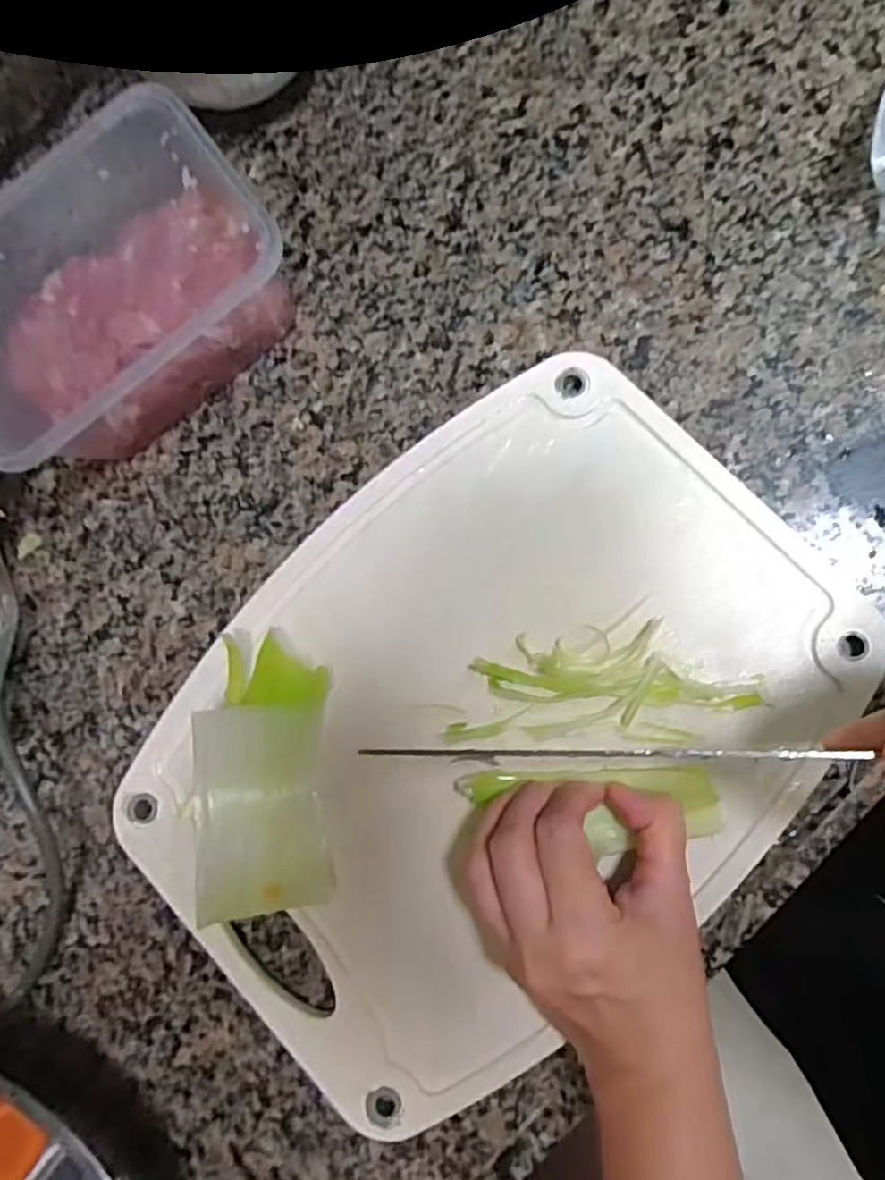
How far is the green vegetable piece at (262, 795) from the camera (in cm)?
32.2
